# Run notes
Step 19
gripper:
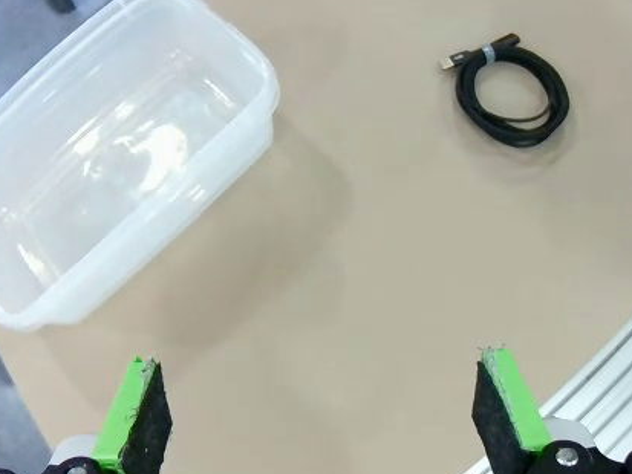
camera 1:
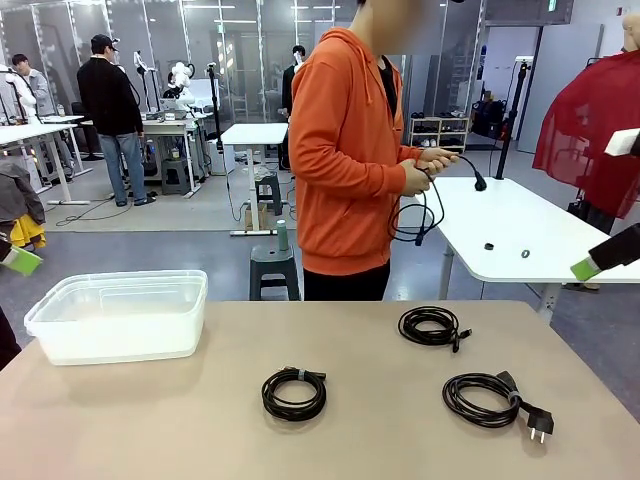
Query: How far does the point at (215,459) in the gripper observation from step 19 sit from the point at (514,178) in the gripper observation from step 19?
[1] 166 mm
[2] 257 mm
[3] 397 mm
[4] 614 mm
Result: 3
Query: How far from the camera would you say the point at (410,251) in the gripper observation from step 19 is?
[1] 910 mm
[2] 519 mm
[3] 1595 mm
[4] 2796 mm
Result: 2
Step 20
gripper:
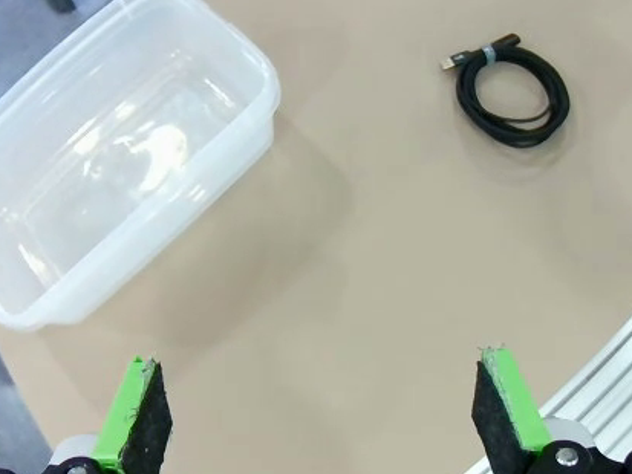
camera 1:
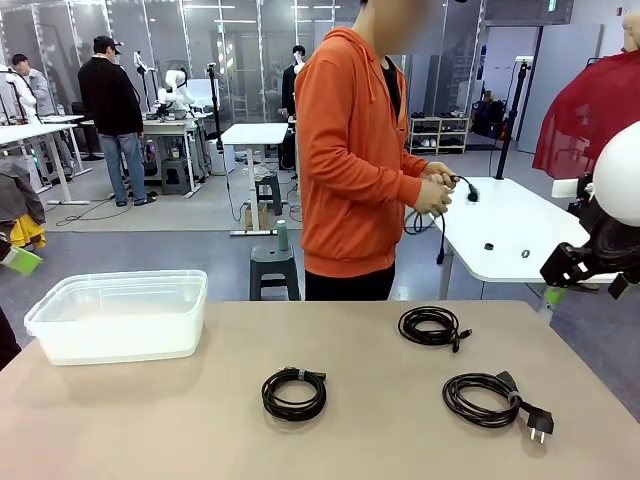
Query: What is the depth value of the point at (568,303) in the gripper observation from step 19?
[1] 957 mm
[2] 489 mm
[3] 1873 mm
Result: 2
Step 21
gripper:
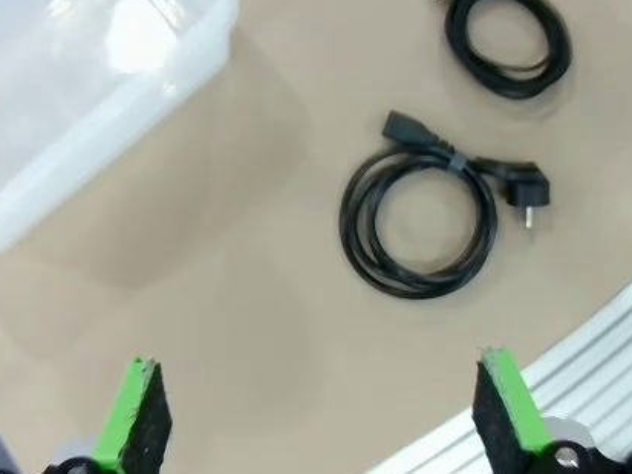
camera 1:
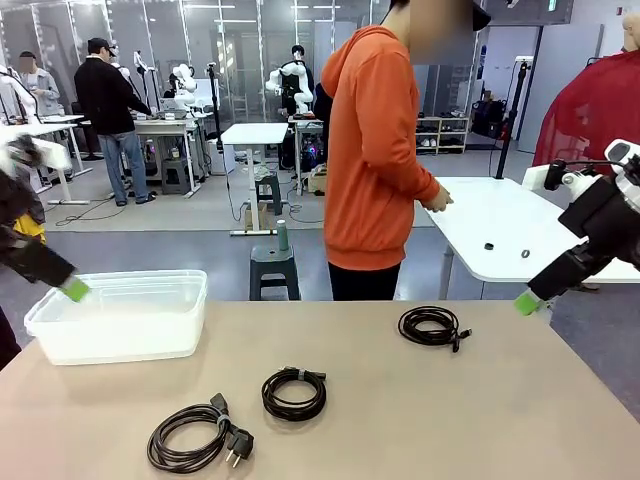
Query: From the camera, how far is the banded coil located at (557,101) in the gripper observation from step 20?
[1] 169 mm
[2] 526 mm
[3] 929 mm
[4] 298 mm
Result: 2
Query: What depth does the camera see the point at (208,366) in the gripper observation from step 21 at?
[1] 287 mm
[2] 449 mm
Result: 2
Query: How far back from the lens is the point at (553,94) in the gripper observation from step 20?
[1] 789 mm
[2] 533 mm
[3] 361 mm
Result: 2
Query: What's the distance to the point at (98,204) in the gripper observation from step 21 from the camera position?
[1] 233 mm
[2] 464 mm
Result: 2
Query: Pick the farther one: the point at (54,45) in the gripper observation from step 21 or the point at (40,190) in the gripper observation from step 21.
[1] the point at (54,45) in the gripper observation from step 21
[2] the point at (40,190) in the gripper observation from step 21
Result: 1
